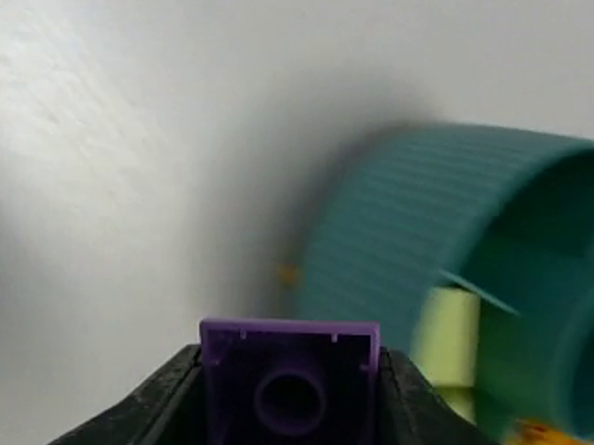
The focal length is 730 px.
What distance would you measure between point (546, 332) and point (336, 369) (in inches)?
5.25

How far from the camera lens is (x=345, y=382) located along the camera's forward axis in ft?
0.433

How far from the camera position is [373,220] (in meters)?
0.263

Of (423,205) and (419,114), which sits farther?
(419,114)

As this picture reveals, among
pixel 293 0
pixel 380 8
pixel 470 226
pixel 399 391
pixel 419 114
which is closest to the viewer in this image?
pixel 399 391

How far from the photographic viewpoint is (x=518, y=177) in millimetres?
234

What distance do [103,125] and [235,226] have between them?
6.6 centimetres

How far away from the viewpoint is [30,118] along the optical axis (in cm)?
24.1

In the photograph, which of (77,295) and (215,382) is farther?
(77,295)

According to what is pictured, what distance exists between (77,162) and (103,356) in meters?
0.073

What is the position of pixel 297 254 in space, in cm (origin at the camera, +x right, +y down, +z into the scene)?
(0.0, 1.4, 31.1)

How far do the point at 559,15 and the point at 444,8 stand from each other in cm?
8.0

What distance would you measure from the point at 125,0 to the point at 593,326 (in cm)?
20.8

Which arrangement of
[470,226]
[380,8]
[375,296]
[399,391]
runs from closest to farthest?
[399,391] → [470,226] → [375,296] → [380,8]

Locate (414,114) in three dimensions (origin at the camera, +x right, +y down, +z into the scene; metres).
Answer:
(0.053, -0.048, 0.331)

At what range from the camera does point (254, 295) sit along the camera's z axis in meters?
0.303

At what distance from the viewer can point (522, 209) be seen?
0.984 feet

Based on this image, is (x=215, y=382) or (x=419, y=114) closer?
(x=215, y=382)

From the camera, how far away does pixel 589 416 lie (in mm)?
267

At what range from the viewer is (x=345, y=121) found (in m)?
0.310

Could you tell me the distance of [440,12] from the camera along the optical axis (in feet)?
1.070

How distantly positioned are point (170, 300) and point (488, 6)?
0.647ft

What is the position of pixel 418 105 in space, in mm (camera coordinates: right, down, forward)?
(54, -52, 330)
